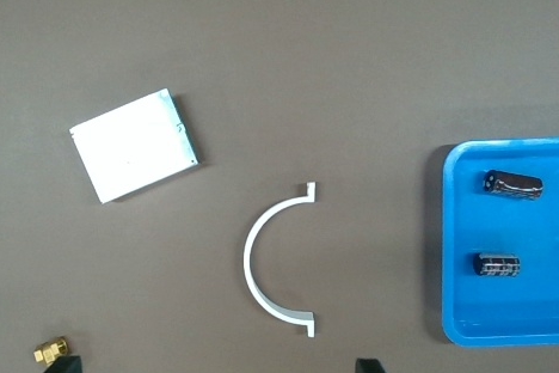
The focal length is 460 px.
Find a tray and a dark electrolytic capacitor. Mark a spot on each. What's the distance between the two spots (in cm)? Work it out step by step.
Tray: pixel (556, 304), depth ≈ 61.9 cm
Dark electrolytic capacitor: pixel (499, 182), depth ≈ 57.6 cm
Difference in the image plane ≈ 19.0 cm
Depth difference = 61.9 - 57.6 = 4.3 cm
Distance = √(difference in the image plane² + depth difference²) = √(19.0² + 4.3²) = 19.5 cm
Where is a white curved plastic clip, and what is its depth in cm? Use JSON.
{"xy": [298, 317], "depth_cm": 60.0}
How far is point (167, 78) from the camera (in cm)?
59.1
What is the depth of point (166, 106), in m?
0.557
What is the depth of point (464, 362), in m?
0.626
